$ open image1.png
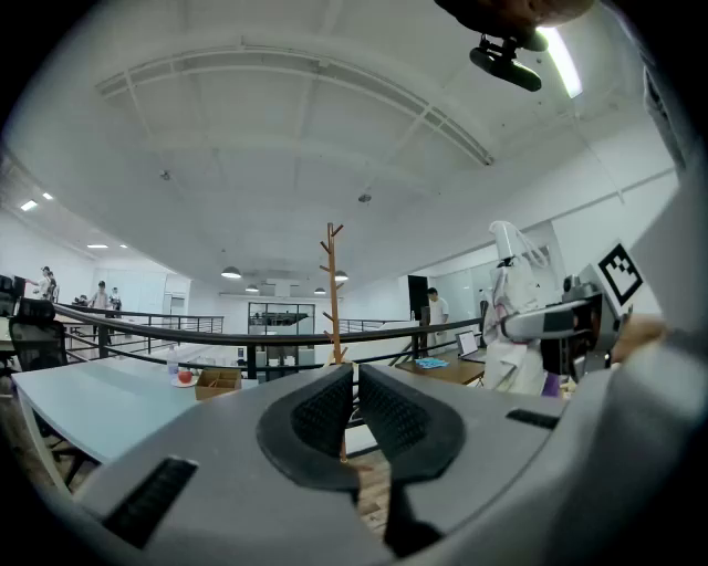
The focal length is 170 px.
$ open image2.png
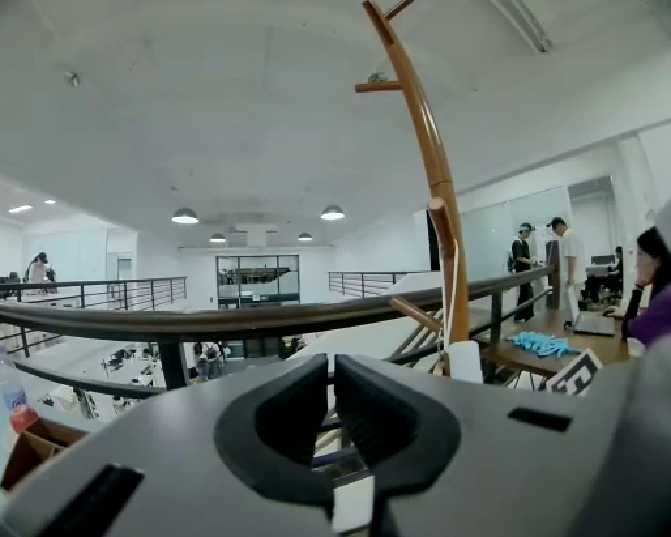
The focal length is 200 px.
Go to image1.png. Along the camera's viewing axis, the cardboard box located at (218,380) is 2.0 ft out.
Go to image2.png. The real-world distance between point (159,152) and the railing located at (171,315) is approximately 13.7 ft.
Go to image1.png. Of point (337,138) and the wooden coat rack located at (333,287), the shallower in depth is the wooden coat rack located at (333,287).
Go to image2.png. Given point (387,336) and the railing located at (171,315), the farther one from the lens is point (387,336).
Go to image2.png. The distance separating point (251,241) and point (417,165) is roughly 16.6 ft.
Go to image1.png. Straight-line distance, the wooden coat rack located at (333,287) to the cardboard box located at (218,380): 2.5 ft.
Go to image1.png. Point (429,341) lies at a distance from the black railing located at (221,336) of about 12.6 ft.
